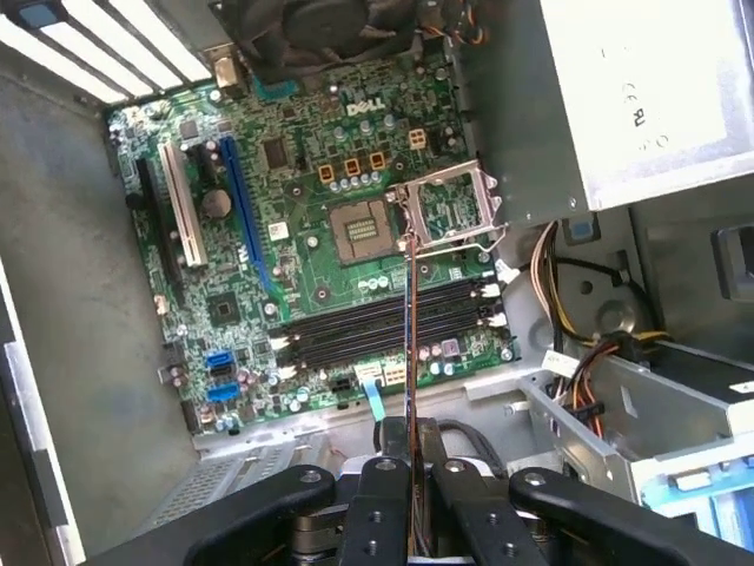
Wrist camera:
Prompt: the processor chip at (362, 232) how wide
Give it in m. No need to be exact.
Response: roughly 0.04 metres

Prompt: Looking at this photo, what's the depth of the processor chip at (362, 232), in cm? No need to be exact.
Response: About 33 centimetres.

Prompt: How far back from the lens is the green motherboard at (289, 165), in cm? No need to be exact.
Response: 33 centimetres.

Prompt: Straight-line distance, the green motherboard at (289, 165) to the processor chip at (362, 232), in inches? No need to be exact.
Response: roughly 3 inches

